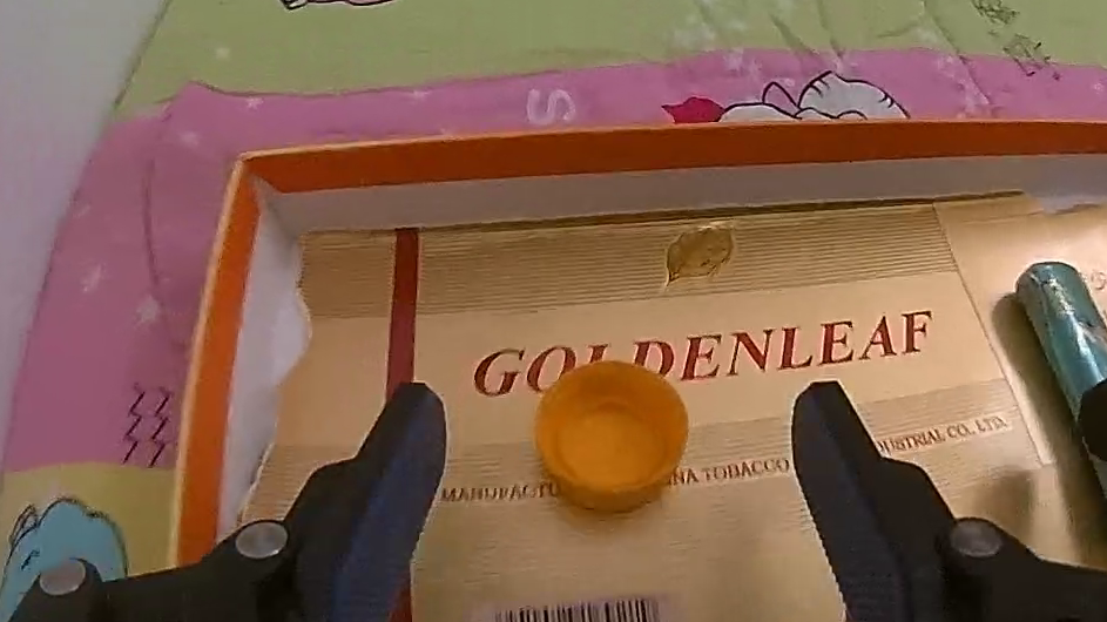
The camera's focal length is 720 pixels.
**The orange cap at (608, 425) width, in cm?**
About 3.0 cm

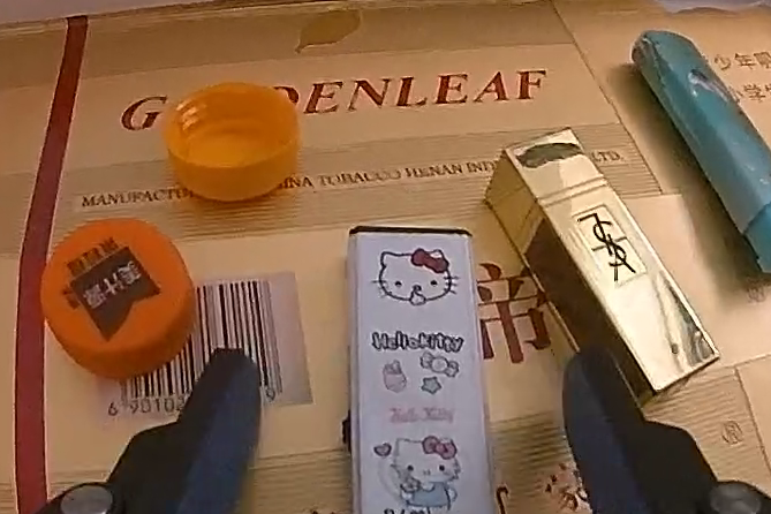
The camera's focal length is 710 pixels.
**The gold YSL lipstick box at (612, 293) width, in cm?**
About 2.3 cm

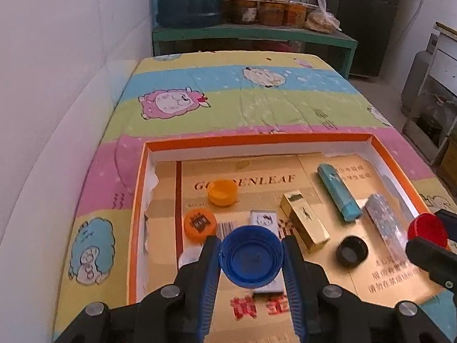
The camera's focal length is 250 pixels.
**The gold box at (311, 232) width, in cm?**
About 2.4 cm

